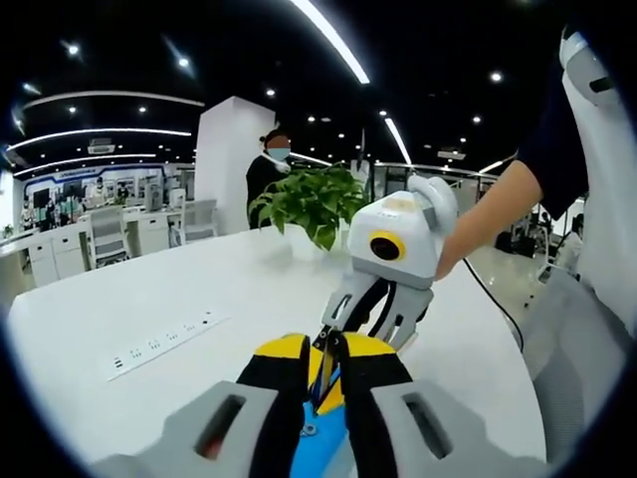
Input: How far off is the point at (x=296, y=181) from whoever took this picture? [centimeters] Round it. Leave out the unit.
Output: 68
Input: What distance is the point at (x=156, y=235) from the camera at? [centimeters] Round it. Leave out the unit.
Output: 186
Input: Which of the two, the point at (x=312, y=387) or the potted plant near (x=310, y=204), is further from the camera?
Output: potted plant near (x=310, y=204)
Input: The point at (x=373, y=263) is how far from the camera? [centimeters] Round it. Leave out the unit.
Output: 16
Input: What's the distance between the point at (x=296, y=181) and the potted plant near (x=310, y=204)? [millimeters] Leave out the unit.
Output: 120
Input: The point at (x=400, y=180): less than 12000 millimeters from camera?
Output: yes
